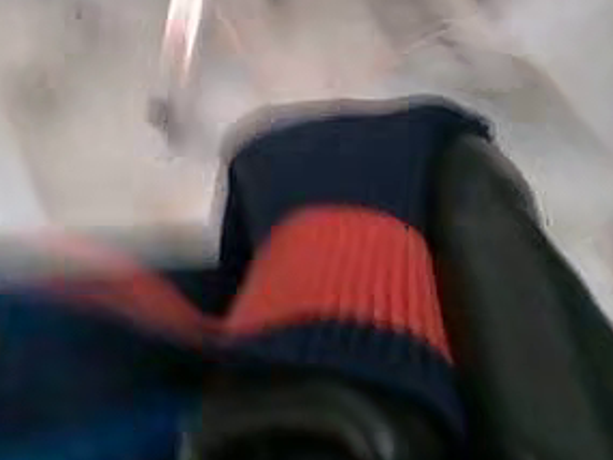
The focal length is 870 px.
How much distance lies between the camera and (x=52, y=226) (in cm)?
96.0

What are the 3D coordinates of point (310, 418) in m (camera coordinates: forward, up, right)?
(0.095, -0.019, 0.000)

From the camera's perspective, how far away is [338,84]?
3.580 ft

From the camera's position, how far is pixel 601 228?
100.9 centimetres

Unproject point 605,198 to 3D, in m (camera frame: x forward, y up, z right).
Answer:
(1.032, 0.039, 0.349)

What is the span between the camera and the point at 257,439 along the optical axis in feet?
0.317

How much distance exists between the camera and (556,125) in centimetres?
108.1

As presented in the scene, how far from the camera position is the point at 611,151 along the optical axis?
1067 mm

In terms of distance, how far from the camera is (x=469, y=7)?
118.2cm

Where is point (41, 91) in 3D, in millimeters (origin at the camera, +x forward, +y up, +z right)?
(1054, 173, -330)

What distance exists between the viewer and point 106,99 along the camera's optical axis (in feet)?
3.455

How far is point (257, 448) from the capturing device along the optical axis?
0.317 feet
